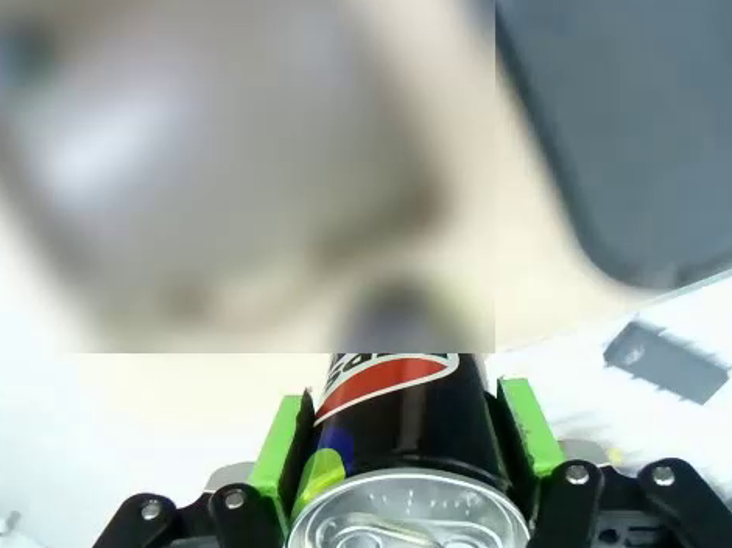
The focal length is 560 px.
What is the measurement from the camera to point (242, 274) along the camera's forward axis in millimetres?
368

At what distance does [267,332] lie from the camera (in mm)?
394

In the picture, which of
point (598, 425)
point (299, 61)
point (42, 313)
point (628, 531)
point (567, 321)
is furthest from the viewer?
point (598, 425)

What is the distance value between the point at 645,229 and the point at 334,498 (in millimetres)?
276

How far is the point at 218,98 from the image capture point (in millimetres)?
300

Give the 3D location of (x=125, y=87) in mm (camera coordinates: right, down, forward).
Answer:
(-145, -110, 304)

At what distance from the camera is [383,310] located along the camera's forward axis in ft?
1.20

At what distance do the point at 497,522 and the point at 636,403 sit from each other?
1.837 ft

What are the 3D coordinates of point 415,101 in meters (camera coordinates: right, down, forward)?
(0.026, -0.091, 0.287)

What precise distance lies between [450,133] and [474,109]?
1.8 cm

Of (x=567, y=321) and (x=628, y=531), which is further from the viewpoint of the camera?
(x=567, y=321)

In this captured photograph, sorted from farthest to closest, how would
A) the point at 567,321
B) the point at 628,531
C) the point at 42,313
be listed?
the point at 42,313
the point at 567,321
the point at 628,531

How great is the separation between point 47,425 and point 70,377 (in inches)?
4.63

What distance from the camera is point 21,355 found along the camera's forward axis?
47.3cm

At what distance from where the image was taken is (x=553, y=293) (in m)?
0.34

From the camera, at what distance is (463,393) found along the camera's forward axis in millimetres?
124

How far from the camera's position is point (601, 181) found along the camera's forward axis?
0.29 m

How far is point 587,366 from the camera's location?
551 mm

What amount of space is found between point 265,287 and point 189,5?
0.18 metres

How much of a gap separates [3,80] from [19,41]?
0.109ft

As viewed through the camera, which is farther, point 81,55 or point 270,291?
point 270,291

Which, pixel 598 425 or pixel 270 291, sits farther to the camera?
pixel 598 425

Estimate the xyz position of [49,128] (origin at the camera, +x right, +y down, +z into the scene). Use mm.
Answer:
(-213, -96, 327)
